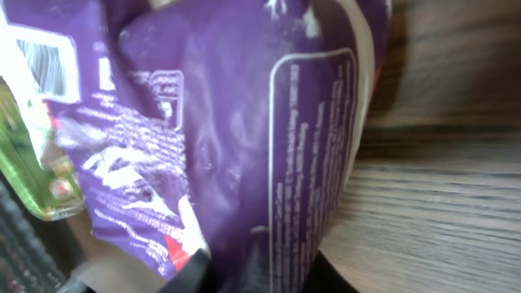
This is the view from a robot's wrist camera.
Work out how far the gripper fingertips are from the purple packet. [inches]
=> 2.1 inches away.
